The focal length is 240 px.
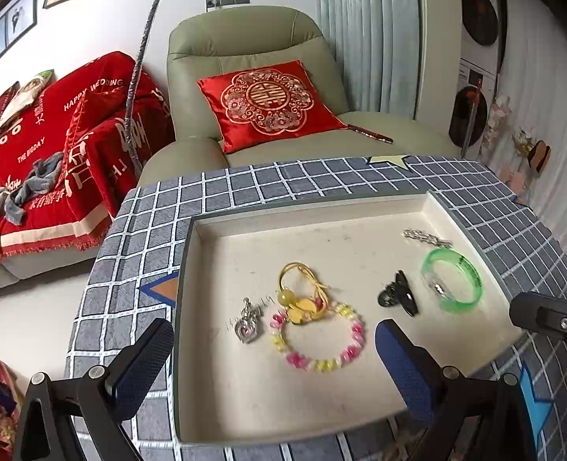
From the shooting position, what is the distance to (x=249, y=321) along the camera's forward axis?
0.593ft

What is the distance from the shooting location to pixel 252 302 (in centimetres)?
20.1

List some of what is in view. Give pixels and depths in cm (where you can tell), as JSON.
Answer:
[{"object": "green bangle", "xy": [452, 280]}, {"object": "silver star clip", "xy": [425, 237], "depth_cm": 24.7}, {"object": "silver heart pendant", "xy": [249, 327], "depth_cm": 17.8}, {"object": "red cushion", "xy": [268, 103], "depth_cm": 72.8}, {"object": "grey grid-patterned cloth", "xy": [145, 257], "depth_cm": 25.2}, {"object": "cream tray", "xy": [311, 422], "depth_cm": 12.7}]

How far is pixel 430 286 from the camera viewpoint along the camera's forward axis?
20.1cm

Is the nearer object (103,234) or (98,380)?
(98,380)

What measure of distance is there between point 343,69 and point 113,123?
1120 mm

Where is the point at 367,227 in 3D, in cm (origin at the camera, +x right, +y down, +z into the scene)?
(9.7, -0.4, 26.8)

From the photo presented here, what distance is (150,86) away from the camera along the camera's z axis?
1.028 meters

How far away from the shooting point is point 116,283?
22.4 centimetres

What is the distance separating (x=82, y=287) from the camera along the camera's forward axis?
85.6cm

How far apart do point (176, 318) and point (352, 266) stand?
6.47 inches

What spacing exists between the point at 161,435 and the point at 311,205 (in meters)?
0.259

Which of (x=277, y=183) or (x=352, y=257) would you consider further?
(x=277, y=183)

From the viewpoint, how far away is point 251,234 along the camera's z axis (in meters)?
0.265

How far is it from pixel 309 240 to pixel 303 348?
0.117 meters

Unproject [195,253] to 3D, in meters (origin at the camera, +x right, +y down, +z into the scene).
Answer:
(-0.087, 0.022, 0.229)

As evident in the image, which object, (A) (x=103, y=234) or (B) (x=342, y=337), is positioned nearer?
(B) (x=342, y=337)

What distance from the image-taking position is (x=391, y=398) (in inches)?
5.27
